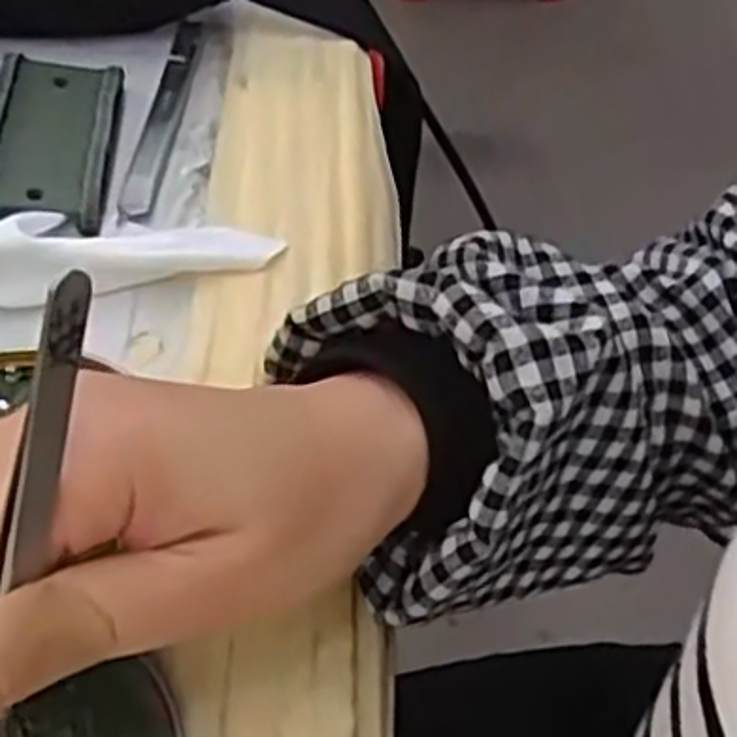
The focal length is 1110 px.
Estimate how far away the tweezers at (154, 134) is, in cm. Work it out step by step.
Edge pixels: (196, 21), (128, 223)
Physical size parallel to the image plane ≈ 8.4 cm
Apparent size = √((196 - 128)² + (223 - 21)²) = 213 px
Depth = focal length × physical size / apparent size = 1110 × 8.4 / 213 = 43.8 cm
